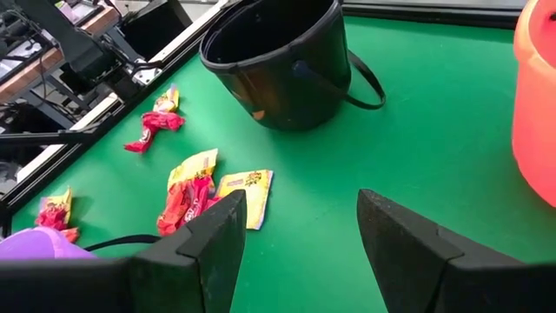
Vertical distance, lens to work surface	0.27 m
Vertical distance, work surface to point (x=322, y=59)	0.10 m
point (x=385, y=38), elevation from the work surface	0.00 m
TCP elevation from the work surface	0.17 m
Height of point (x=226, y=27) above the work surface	0.12 m
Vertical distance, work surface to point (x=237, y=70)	0.13 m
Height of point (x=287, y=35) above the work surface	0.07 m
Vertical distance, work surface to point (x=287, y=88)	0.09 m
